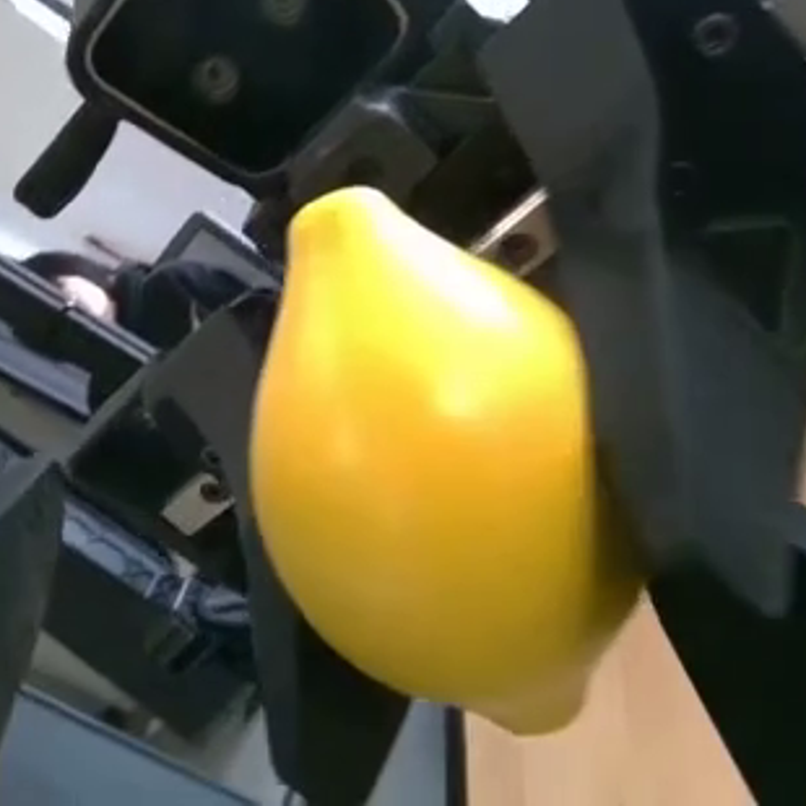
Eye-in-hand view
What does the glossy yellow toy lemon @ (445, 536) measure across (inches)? Approximately 1.4 in.
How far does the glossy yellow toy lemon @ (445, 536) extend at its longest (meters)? Approximately 0.058 m.
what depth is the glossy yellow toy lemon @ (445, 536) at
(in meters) 0.080 m or so.
